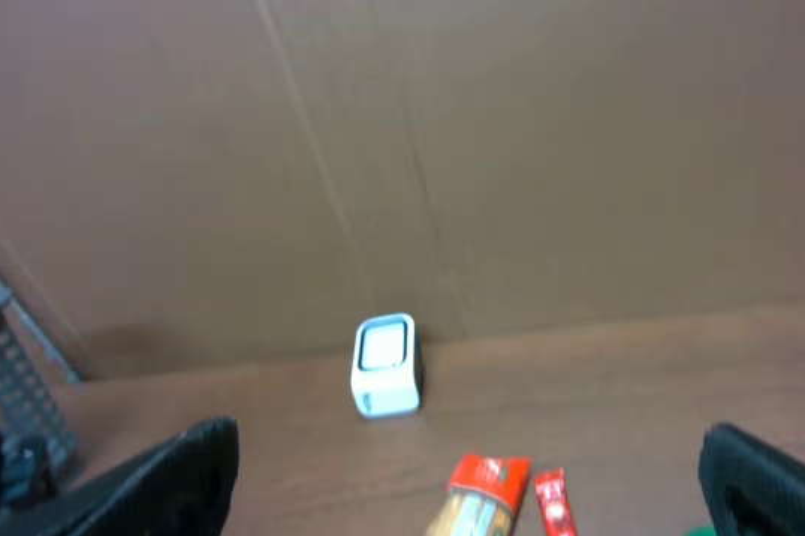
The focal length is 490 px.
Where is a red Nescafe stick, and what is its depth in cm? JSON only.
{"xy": [549, 481], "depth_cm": 52.2}
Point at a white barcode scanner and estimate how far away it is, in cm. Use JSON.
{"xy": [386, 361], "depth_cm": 67.5}
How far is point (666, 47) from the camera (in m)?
0.56
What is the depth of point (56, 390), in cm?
96.7
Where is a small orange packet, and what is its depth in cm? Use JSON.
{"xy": [490, 479], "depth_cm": 50.2}
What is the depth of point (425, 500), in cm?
54.5
